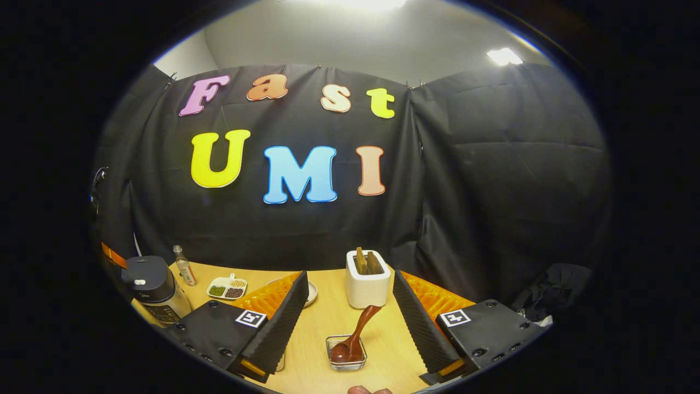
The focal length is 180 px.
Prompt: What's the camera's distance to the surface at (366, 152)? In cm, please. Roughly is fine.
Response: Roughly 96 centimeters.

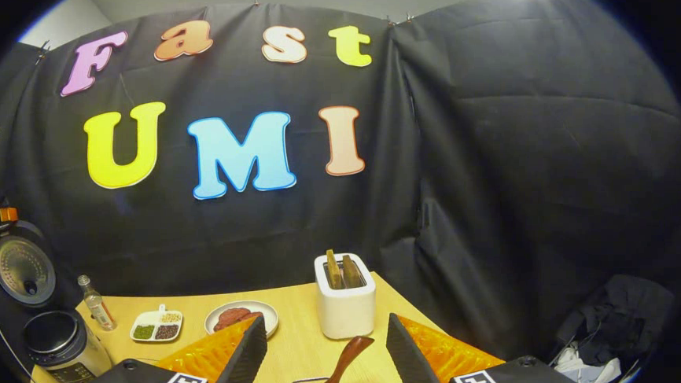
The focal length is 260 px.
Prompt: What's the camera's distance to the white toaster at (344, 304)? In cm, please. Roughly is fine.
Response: Roughly 49 centimeters.

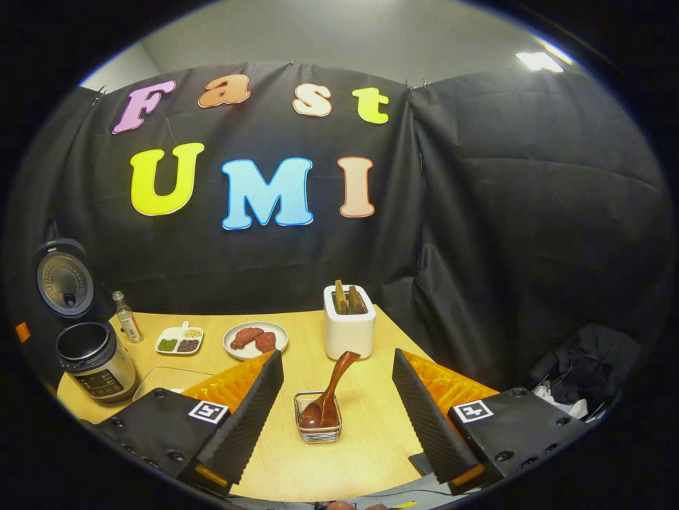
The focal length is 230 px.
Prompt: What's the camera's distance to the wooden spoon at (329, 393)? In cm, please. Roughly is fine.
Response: Roughly 32 centimeters.

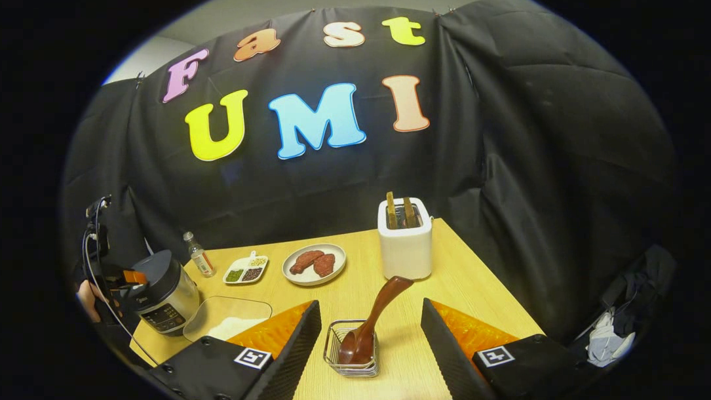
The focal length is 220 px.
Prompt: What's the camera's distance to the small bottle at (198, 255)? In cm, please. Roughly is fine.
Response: Roughly 59 centimeters.

